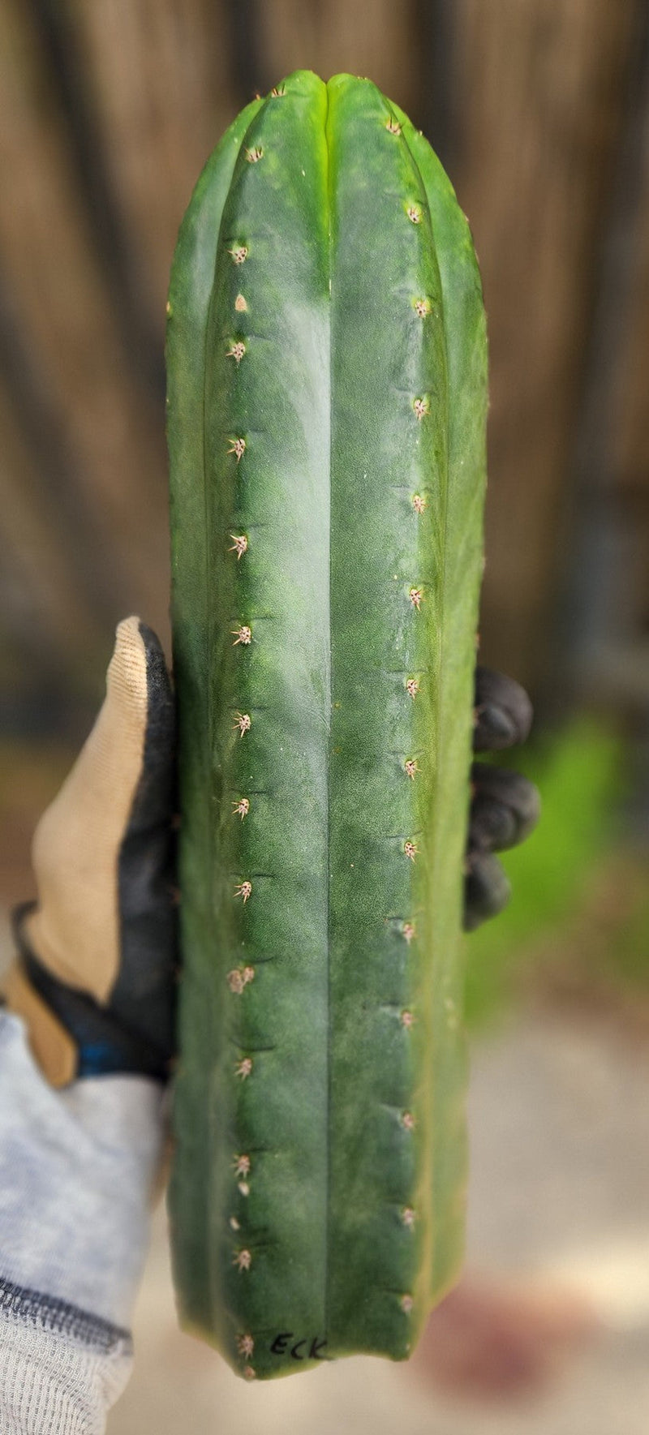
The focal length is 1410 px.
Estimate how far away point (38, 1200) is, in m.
0.367
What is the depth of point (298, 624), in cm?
31.7
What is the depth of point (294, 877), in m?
0.324
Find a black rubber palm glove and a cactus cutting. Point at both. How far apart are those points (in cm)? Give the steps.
Black rubber palm glove: at (496, 794), depth: about 40.7 cm
Cactus cutting: at (318, 723), depth: about 32.1 cm
Difference across the image: about 5.5 cm
Depth difference = 40.7 - 32.1 = 8.6 cm
Total distance = sqrt(difference across the image^2 + depth difference^2) = sqrt(5.5^2 + 8.6^2) = 10.2 cm
